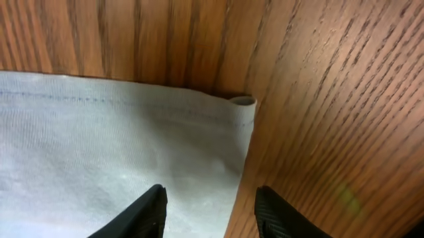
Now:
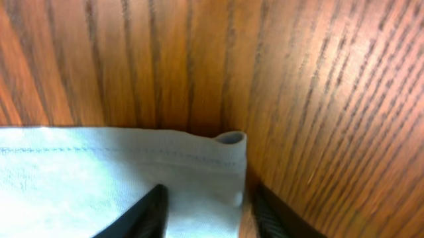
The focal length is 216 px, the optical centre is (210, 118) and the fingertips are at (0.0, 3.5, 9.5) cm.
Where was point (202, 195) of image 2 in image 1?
[208, 155]
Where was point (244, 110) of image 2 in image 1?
[266, 79]
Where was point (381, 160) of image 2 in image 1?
[377, 138]
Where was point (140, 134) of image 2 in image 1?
[158, 91]
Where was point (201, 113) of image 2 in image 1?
[227, 77]
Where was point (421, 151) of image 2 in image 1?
[412, 133]
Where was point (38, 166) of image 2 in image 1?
[57, 113]
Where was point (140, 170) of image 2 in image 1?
[153, 126]
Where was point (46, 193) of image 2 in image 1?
[61, 140]
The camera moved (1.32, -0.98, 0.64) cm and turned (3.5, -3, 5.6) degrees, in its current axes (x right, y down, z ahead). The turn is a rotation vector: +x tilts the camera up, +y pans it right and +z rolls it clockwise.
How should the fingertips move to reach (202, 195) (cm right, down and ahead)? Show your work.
In image 1: (208, 155)
Lens distortion: small
Without the rotation = (208, 155) rotated by (-3.5, 3, -5.6) degrees = (224, 168)
Parallax in y = 168 − 195 = -27 px
Pixels from centre = 168 − 118 = 50 px
Depth = (focal length × move down − pixels from centre × move ahead) ÷ parallax = (216 × (-0.98) − 50 × 0.64) ÷ (-27) = (-211.68 − 32) ÷ (-27) = -243.68 ÷ (-27) = 9.0 cm
Right of the camera = (x − centre x) × depth ÷ focal length = (202 − 210) × 9.0 ÷ 216 = -0.3 cm
Down from the camera = (y − centre y) × depth ÷ focal length = (195 − 118) × 9.0 ÷ 216 = 3.2 cm
Offset = (right, down, depth) − fingertips = (-0.3, 3.2, 9.0) − (0.0, 3.5, 9.5) = (-0.3, -0.3, -0.5) cm
Would closing now pinch that exact spot? yes
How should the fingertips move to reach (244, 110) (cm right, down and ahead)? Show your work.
In image 1: (266, 79)
Lens distortion: small
Without the rotation = (266, 79) rotated by (-3.5, 3, -5.6) degrees = (274, 86)
Parallax in x = 274 − 244 = 30 px
Pixels from centre = 274 − 210 = 64 px
Depth = (focal length × move right − pixels from centre × move ahead) ÷ parallax = (216 × 1.32 − 64 × 0.64) ÷ 30 = (285.12 − 40.96) ÷ 30 = 244.16 ÷ 30 = 8.1 cm
Right of the camera = (x − centre x) × depth ÷ focal length = (244 − 210) × 8.1 ÷ 216 = 1.3 cm
Down from the camera = (y − centre y) × depth ÷ focal length = (110 − 118) × 8.1 ÷ 216 = -0.3 cm
Offset = (right, down, depth) − fingertips = (1.3, -0.3, 8.1) − (0.0, 3.5, 9.5) = (1.3, -3.8, -1.4) cm
Would closing now pinch that exact spot? no
